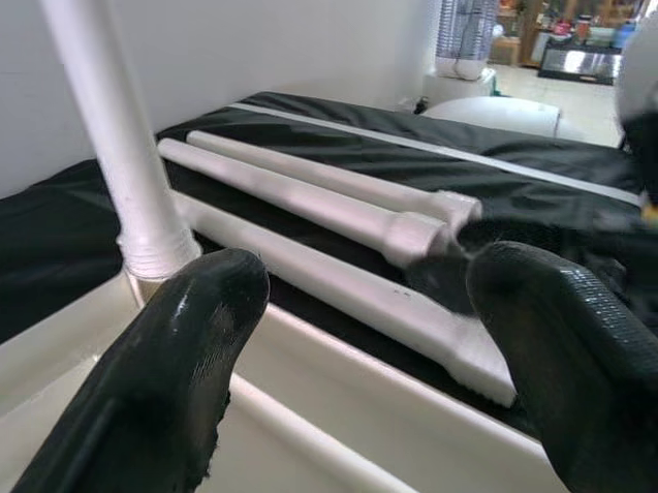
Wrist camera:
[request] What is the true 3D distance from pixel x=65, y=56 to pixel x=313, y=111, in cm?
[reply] approximately 55 cm
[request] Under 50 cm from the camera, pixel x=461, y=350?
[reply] yes
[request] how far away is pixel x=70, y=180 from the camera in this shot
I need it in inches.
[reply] approximately 19 in
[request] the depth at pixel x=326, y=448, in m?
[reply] approximately 0.22 m
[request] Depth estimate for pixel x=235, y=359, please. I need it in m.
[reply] approximately 0.09 m
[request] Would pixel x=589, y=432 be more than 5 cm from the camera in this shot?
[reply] yes
